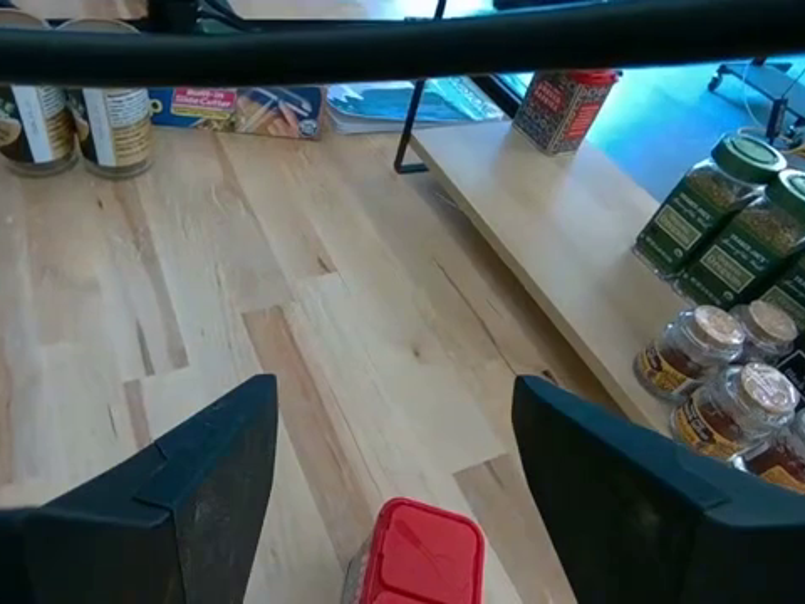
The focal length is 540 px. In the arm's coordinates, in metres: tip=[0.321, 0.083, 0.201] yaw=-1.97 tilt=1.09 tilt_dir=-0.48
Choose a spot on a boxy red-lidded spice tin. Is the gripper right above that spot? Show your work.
Boxy red-lidded spice tin: at (416, 564)
Going straight down, the gripper lands: below the image
Gap right in the image ≈ 0.040 m
Gap up in the image ≈ 0.008 m
Image right, in the arm's axes = (cos(yaw), sin(yaw)) = (cos(-1.97), sin(-1.97)) = (-0.389, -0.921)
Image up, in the arm's axes = (-sin(yaw), cos(yaw)) = (0.921, -0.389)
Move = gap right · image right + gap up · image up = 0.040 · (-0.389, -0.921) + 0.008 · (0.921, -0.389) = (-0.008, -0.040) m
Goal = tip + move = (0.321, 0.083) + (-0.008, -0.040) = (0.313, 0.043) m
Length of the move = √((-0.008)² + (-0.040)²) = 0.041 m
Lined up (within 0.02 m)? 0.041 ≥ 0.02, so no
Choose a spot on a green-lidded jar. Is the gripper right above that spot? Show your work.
Green-lidded jar: at (723, 183)
Going straight down, the gripper lands: below the image
Gap right in the image ≈ 0.272 m
Gap up in the image ≈ 0.257 m
Image right, in the arm's axes = (cos(yaw), sin(yaw)) = (cos(-1.97), sin(-1.97)) = (-0.389, -0.921)
Image up, in the arm's axes = (-sin(yaw), cos(yaw)) = (0.921, -0.389)
Move = gap right · image right + gap up · image up = 0.272 · (-0.389, -0.921) + 0.257 · (0.921, -0.389) = (0.131, -0.350) m
Goal = tip + move = (0.321, 0.083) + (0.131, -0.350) = (0.452, -0.267) m
Length of the move = √(0.131² + (-0.350)²) = 0.374 m
Lined up (within 0.02 m)? 0.374 ≥ 0.02, so no
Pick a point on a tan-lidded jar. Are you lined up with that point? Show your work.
Tan-lidded jar: at (696, 346)
Going straight down, the gripper lands: below the image
Gap right in the image ≈ 0.220 m
Gap up in the image ≈ 0.135 m
Image right, in the arm's axes = (cos(yaw), sin(yaw)) = (cos(-1.97), sin(-1.97)) = (-0.389, -0.921)
Image up, in the arm's axes = (-sin(yaw), cos(yaw)) = (0.921, -0.389)
Move = gap right · image right + gap up · image up = 0.220 · (-0.389, -0.921) + 0.135 · (0.921, -0.389) = (0.039, -0.255) m
Goal = tip + move = (0.321, 0.083) + (0.039, -0.255) = (0.360, -0.172) m
Length of the move = √(0.039² + (-0.255)²) = 0.258 m
Lined up (within 0.02 m)? 0.258 ≥ 0.02, so no
